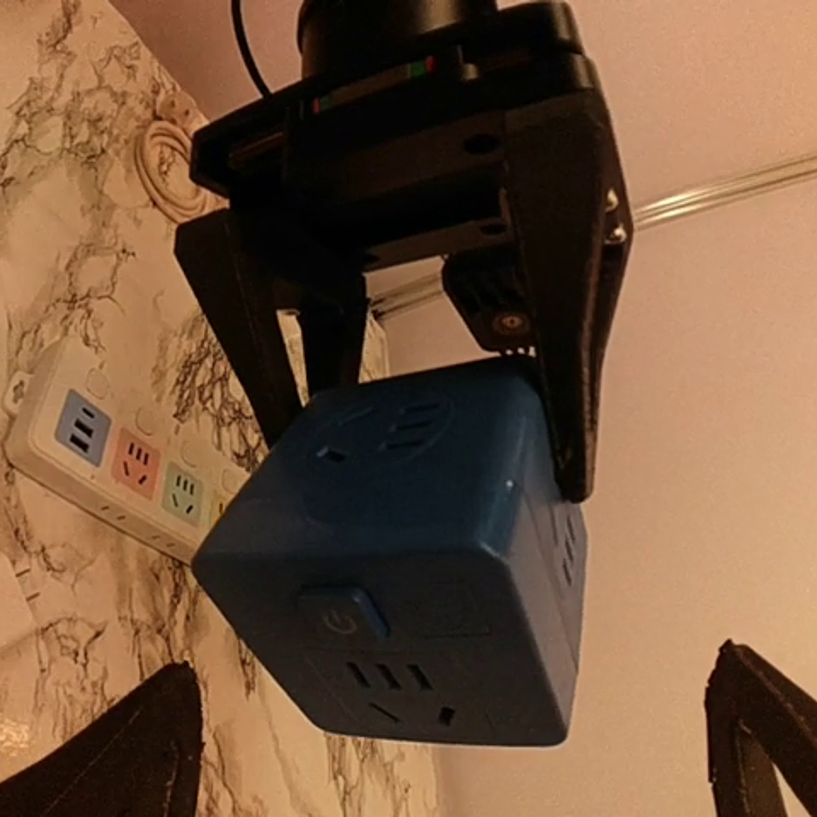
Q1. Would an arrow drawn from the gripper pointing away from the white power strip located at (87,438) aim to the left or right?
(a) left
(b) right
A1. b

Q2. First claim: the blue cube plug is nearer the camera than the white power strip. Second claim: the white power strip is nearer the camera than the blue cube plug. Which is true, the first claim or the second claim?
(a) the first claim
(b) the second claim
A2. a

Q3. If the white power strip were pushed directly away from the centre of the photo, which way would it move in the image, right or left?
(a) right
(b) left
A3. b

Q4. Flicking between left and right images of a stereo camera here, which would appear to jump more: the white power strip or the blue cube plug?
(a) the blue cube plug
(b) the white power strip
A4. a

